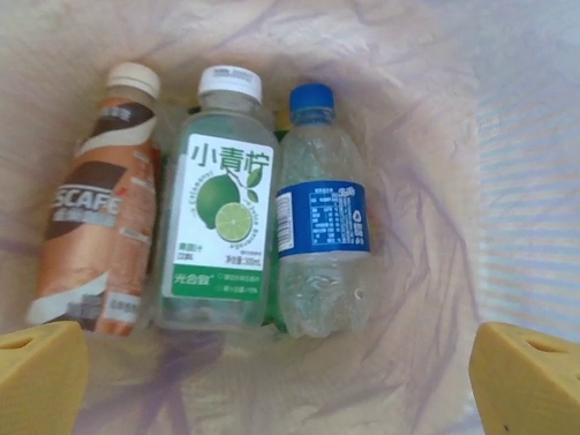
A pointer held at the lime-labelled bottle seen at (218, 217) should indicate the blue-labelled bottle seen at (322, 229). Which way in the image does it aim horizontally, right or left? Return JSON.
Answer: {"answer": "right"}
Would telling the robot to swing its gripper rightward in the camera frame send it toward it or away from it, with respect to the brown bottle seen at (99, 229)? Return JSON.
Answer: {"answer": "away from it"}
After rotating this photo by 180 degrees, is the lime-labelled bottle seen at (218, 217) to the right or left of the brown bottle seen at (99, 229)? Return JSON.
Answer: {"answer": "left"}
